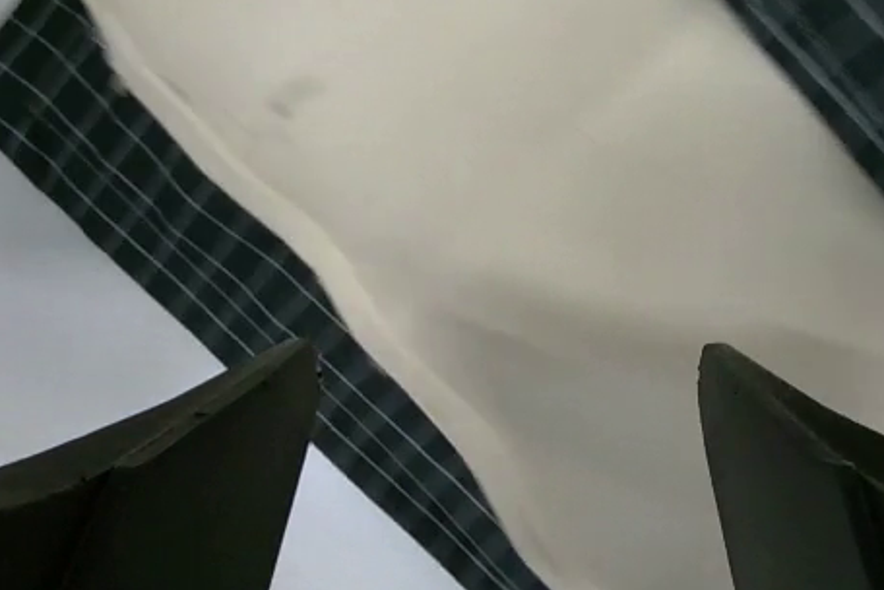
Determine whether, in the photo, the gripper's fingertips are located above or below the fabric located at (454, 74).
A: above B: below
B: below
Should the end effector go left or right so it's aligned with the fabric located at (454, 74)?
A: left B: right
A: left
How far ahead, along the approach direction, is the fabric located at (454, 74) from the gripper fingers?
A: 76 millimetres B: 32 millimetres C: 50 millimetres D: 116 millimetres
A: 76 millimetres
